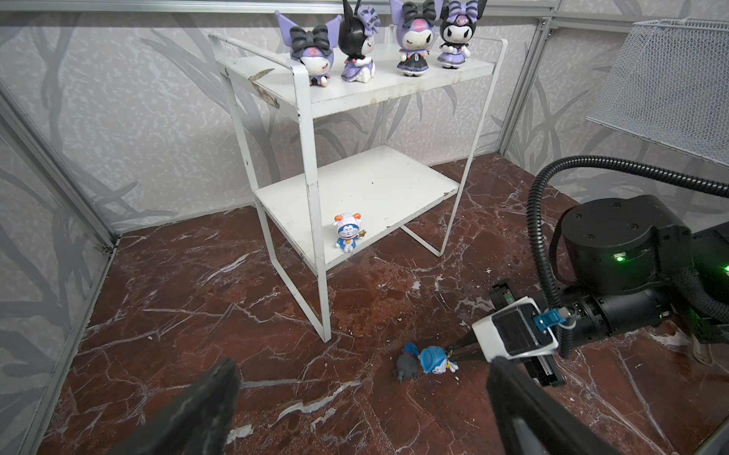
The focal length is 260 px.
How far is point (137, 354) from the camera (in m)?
0.39
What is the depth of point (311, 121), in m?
0.20
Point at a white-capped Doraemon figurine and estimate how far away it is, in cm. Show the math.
Position in the image: (347, 222)
Edge pixels: (347, 212), (347, 252)
Apparent size = 252 - 212 = 40 px
True size ~ 5.0 cm
Depth = focal length * true size / apparent size = 260 * 5.0 / 40 = 32.5 cm
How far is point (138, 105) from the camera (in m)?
0.49
